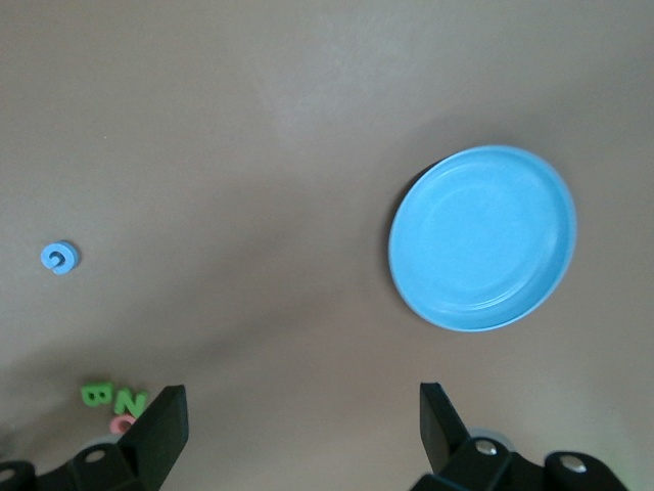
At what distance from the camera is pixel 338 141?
0.40m

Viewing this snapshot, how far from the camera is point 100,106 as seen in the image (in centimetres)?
37.2

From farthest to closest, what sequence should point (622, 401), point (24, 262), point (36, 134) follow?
1. point (622, 401)
2. point (24, 262)
3. point (36, 134)

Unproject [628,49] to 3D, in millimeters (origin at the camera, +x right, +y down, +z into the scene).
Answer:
(301, -198, 394)

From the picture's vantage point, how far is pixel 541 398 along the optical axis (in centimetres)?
49.4

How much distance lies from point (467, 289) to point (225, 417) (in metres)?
0.32

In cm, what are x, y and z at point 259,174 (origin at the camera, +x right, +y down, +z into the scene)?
(-7.1, -7.3, 39.8)

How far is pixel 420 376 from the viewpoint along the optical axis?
47.2 centimetres

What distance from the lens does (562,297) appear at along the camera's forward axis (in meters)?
0.46

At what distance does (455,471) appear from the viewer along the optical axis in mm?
94

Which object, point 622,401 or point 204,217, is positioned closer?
point 204,217

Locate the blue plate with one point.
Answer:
[481,237]

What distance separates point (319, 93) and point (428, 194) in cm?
15.0

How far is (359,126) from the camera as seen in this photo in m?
0.39

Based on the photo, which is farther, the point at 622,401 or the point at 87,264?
the point at 622,401

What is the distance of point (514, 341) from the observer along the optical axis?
470mm

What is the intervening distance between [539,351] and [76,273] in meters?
0.53

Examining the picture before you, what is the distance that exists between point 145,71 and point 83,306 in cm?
25.1
